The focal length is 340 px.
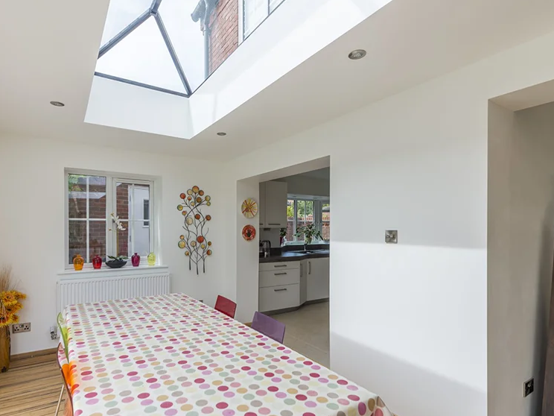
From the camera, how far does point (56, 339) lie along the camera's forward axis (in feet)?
11.0

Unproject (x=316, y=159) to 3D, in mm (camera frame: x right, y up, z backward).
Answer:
(342, 438, -3106)

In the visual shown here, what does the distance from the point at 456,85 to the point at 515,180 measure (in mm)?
685

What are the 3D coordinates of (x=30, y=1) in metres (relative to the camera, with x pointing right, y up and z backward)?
(-1.04, 0.87, -1.31)

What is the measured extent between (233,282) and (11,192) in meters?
2.69

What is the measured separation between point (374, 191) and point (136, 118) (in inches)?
88.2

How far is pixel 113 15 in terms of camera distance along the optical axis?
234 cm

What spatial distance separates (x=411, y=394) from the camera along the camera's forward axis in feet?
7.36

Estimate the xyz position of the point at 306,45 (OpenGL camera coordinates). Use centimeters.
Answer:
(15, 90, -187)

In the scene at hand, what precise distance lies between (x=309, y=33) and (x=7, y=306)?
3388 millimetres

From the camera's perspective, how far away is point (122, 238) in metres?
3.99

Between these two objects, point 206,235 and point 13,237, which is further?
point 206,235

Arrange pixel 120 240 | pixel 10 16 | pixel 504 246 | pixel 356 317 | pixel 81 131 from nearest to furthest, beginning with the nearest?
pixel 10 16 < pixel 504 246 < pixel 356 317 < pixel 81 131 < pixel 120 240

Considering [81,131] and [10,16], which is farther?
[81,131]

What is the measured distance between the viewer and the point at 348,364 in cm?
266

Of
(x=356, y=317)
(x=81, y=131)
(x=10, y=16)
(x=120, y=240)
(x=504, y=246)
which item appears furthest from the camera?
(x=120, y=240)

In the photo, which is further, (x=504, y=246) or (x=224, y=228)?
(x=224, y=228)

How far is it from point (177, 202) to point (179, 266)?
0.82 m

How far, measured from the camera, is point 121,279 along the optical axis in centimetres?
369

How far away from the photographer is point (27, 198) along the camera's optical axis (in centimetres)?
323

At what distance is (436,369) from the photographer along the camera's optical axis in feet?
6.95

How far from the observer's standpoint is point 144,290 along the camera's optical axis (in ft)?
12.6

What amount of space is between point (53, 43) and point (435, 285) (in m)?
2.52
